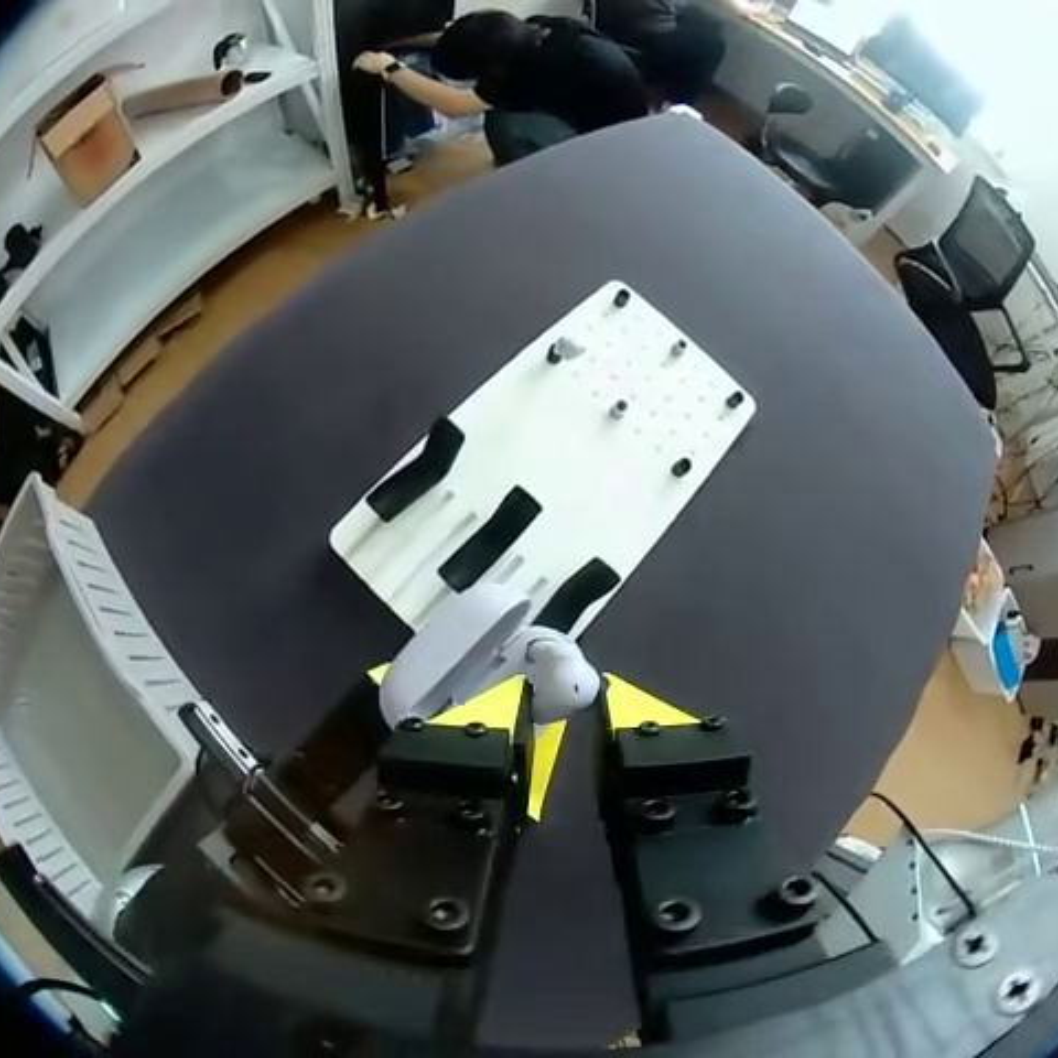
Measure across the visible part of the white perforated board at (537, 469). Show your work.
True size ≈ 15.9 cm
Endpoints: (469, 397), (634, 570)
Size in pixels = sqrt((634 - 469)^2 + (570 - 397)^2) = 239 px
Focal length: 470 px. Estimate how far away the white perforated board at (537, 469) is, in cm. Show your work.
Distance = focal length * true size / size in pixels = 470 * 15.9 / 239 = 31.3 cm
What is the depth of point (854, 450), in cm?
38.3
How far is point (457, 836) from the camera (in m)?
0.062
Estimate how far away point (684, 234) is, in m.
0.396
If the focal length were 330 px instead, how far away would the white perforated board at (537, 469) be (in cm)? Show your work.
Distance = focal length * true size / size in pixels = 330 * 15.9 / 239 = 22.0 cm
